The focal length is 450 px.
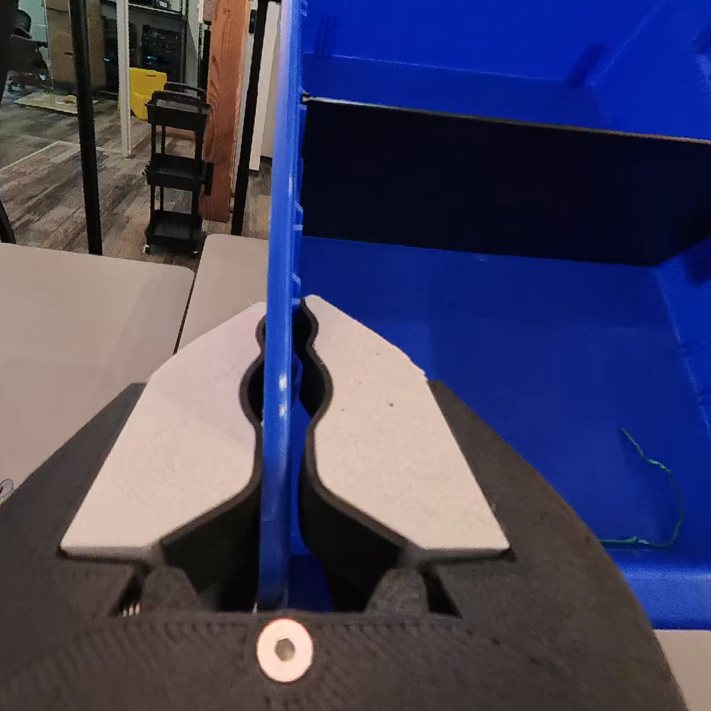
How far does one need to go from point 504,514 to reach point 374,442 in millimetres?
23

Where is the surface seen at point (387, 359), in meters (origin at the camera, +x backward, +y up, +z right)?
(-0.102, -0.001, 0.006)

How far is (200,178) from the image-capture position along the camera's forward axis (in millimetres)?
1954

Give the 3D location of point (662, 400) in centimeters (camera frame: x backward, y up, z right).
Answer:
(-21.8, -1.8, 12.8)

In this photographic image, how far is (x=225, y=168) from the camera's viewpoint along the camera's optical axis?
8.279 feet

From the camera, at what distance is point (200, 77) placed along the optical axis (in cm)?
394.4

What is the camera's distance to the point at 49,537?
5.9cm

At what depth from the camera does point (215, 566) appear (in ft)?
0.223

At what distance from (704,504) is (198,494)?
0.213 metres

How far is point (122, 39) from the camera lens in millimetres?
3082

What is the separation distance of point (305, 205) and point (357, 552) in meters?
0.151

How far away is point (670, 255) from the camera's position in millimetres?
236

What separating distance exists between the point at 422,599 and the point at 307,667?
1.7 cm

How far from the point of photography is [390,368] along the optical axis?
10.0cm

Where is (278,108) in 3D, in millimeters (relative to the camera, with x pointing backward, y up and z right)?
(-111, 64, -21)

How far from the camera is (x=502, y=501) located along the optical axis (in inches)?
2.93
